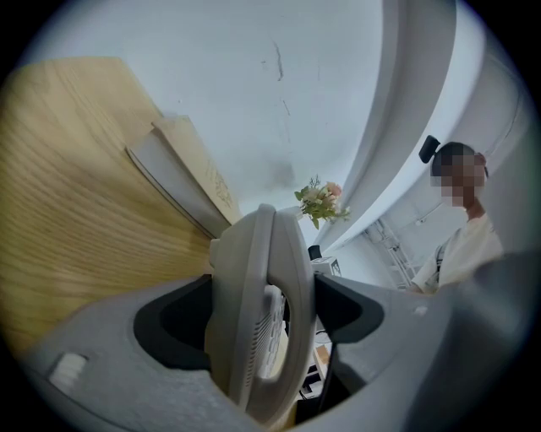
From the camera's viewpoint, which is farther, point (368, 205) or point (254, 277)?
point (368, 205)

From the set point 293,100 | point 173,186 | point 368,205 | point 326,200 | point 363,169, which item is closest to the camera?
point 173,186

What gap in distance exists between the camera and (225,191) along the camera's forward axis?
245mm

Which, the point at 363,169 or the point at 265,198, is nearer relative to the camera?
the point at 265,198

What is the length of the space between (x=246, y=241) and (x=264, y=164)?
33.6 cm

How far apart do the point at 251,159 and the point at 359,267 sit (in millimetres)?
3600

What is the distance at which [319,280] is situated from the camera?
0.240 ft

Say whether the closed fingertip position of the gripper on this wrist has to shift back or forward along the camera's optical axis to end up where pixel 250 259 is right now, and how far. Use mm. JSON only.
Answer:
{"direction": "back", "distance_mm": 32}

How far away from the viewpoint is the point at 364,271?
8.485 feet

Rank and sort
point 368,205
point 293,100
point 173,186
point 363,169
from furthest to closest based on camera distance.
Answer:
point 368,205
point 363,169
point 293,100
point 173,186

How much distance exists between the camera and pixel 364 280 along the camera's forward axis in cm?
249.1

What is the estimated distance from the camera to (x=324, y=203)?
0.381m

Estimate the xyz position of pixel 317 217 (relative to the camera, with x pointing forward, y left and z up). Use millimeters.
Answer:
(432, -170, -9)

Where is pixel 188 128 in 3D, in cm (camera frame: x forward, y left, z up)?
(16.8, 13.3, 14.3)

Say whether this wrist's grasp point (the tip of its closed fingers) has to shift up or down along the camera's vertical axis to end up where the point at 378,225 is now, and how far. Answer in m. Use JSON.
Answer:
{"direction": "down", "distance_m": 0.201}

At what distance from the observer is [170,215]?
0.129 metres

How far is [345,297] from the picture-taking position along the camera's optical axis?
5.2 cm

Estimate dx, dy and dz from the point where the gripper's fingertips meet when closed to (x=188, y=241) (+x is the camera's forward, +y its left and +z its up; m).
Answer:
(0.036, 0.110, 0.019)

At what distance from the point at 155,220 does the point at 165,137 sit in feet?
0.271

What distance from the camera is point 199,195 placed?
5.71 inches

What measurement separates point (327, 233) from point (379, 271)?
8.251ft

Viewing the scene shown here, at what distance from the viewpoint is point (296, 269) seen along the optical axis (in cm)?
7.4

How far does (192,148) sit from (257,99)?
0.187 metres

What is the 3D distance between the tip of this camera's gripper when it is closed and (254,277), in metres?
0.044

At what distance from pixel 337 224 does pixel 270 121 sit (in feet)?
4.101

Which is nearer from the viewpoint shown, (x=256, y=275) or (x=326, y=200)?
(x=256, y=275)

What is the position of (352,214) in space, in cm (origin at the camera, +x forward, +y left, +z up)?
(94.9, -68.8, -0.1)
